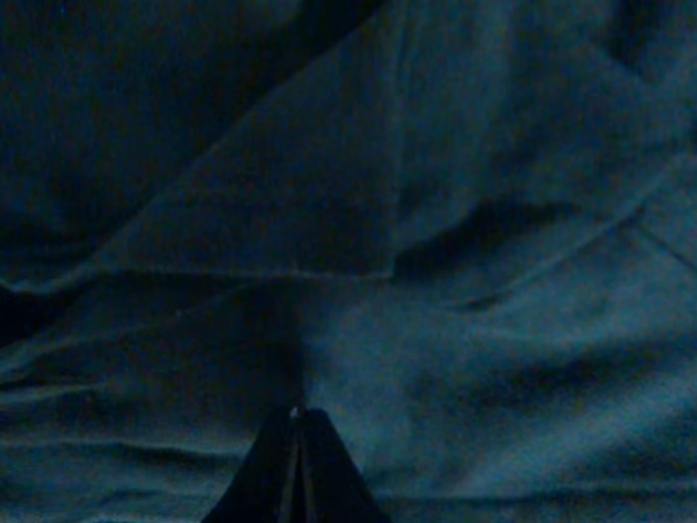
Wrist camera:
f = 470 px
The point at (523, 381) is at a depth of 10.3 centimetres.
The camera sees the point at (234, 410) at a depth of 10.1 centimetres.
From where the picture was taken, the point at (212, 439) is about 10.3 centimetres away.
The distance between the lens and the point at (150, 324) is 9.5 centimetres.
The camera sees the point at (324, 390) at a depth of 10.0 centimetres.
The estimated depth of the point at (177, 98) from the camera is 8.5 centimetres.
